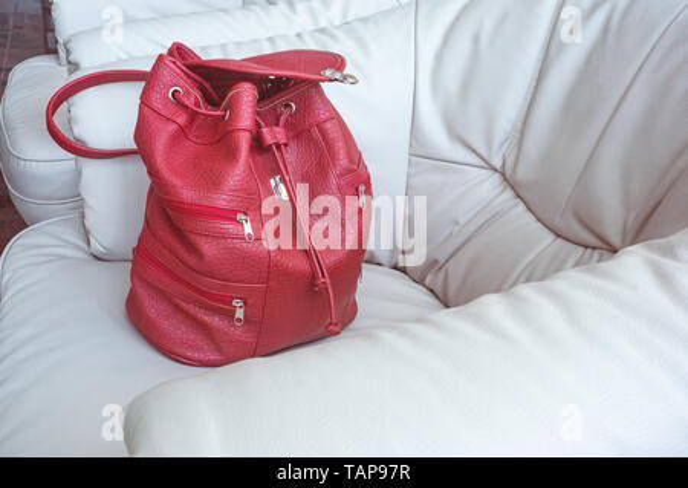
How long is the front zipper pocket at (x=196, y=289) please? Report lengths in cm. No need to be exact.
Answer: 13 cm
Camera distance of the front zipper pocket at (x=196, y=289)? Report lengths in cm. No need to be exact.
Answer: 99 cm
how far away is the front zipper pocket at (x=196, y=289) from the red leather backpack at (x=225, y=195)
Report lengths in cm. No need to be exact.
Answer: 12 cm
I'm wondering whether the red leather backpack is less wide than 20 cm. (yes/no)
Answer: No
